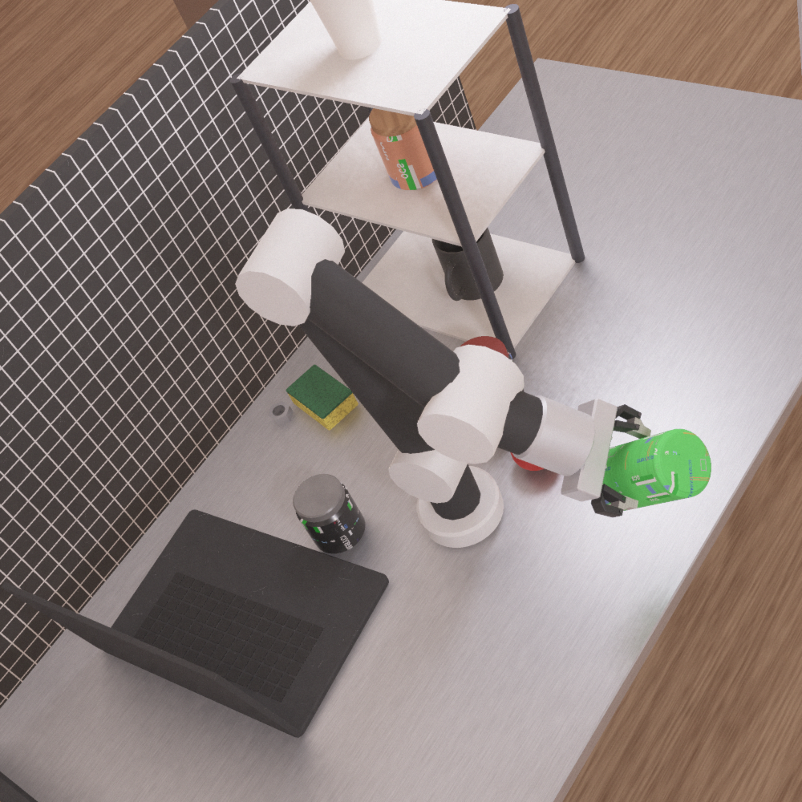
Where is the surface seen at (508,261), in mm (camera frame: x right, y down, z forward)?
(172, -224, 1900)

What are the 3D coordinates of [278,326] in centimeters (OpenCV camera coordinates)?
(-22.8, -14.0, 221.3)

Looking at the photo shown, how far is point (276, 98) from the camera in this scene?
2.034 m

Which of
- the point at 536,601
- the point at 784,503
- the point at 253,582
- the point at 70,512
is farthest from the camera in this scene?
the point at 784,503

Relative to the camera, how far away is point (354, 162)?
1806 mm

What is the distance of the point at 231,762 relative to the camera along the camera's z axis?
149.9cm

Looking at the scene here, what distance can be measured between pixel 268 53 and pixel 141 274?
45.6 cm

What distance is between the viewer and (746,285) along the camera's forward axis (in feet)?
5.665

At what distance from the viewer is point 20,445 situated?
1.830 m

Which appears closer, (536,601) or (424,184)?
(536,601)

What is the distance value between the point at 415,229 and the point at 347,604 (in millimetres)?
526

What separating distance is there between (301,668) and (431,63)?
79.2cm

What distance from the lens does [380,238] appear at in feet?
7.788

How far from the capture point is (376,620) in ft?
5.133

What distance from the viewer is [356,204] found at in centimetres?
174.1

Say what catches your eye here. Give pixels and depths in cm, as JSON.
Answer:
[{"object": "sponge", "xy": [322, 397], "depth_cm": 179.8}]

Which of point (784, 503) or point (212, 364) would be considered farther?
point (784, 503)

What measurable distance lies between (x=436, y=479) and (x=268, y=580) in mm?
321
